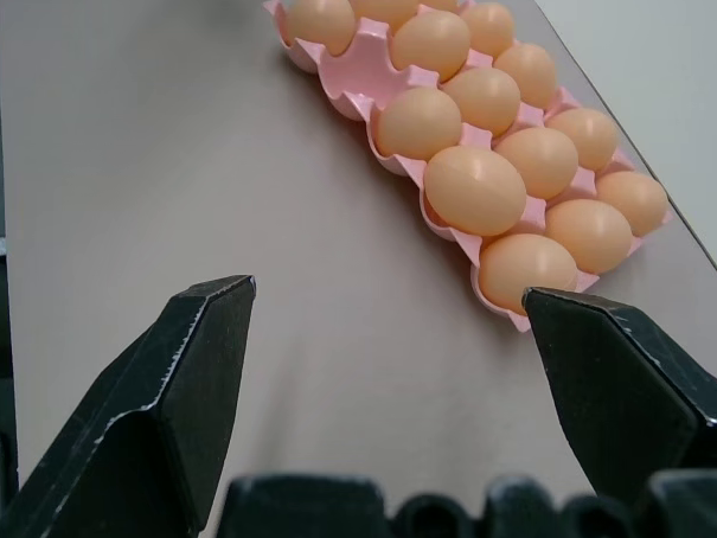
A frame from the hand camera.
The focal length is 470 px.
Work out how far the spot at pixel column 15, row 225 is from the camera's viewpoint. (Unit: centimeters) 19.7 cm.
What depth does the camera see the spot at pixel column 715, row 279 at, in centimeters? 28.1 cm.
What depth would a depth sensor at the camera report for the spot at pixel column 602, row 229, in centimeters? 22.2 cm.
